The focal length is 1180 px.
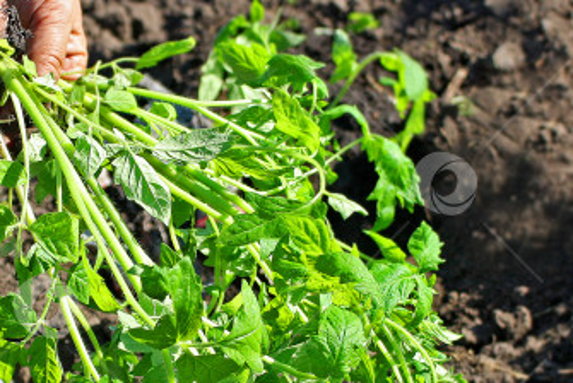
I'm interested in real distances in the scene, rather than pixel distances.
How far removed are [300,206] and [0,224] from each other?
14.7 inches

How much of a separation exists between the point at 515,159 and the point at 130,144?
1434 millimetres

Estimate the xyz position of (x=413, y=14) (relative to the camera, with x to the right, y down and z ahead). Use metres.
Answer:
(0.33, -0.47, 3.20)

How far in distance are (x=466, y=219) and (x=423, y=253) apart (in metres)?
1.13

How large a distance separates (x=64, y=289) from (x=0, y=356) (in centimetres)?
14

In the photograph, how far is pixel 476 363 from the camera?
2.42 m

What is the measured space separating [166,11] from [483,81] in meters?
0.84

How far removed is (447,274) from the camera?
2670 millimetres

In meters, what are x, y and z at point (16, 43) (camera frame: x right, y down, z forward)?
(-0.40, -0.22, 1.72)

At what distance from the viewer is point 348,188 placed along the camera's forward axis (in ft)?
8.94

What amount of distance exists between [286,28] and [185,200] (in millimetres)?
1514

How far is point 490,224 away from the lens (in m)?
2.70

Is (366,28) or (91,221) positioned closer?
(91,221)

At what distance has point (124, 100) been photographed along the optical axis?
1.61 m

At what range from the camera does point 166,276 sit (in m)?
1.32

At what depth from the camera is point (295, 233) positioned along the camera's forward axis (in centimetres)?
146

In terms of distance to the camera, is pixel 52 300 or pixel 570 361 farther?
pixel 570 361

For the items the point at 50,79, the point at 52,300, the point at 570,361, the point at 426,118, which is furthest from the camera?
the point at 426,118

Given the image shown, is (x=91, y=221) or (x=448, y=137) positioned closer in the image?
(x=91, y=221)

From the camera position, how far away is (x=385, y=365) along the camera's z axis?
62.9 inches

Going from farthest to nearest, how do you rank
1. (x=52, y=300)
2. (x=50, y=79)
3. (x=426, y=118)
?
(x=426, y=118) → (x=50, y=79) → (x=52, y=300)

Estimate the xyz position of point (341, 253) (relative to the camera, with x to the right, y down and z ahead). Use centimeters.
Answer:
(6, 8, 144)

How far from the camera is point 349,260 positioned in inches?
56.2
